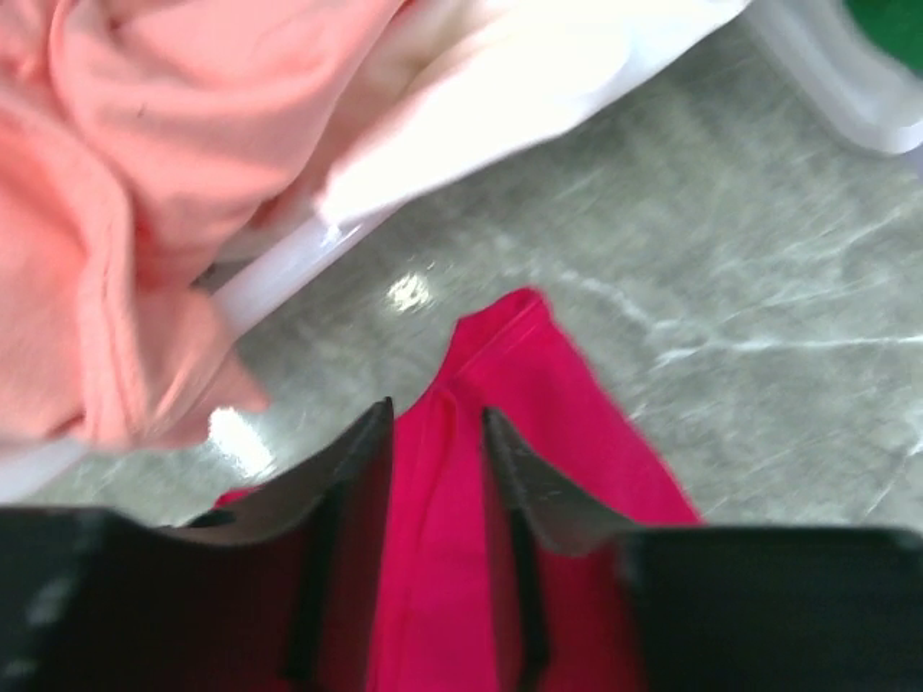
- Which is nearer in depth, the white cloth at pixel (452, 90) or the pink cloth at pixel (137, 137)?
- The pink cloth.
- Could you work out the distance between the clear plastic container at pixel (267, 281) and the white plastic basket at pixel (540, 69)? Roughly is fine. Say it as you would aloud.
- Ninety-two millimetres.
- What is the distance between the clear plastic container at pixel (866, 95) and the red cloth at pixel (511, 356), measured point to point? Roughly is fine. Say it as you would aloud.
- Two hundred millimetres.
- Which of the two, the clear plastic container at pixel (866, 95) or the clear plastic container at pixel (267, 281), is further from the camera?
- The clear plastic container at pixel (866, 95).
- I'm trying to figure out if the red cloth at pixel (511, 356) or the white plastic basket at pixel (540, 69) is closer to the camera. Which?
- The white plastic basket.
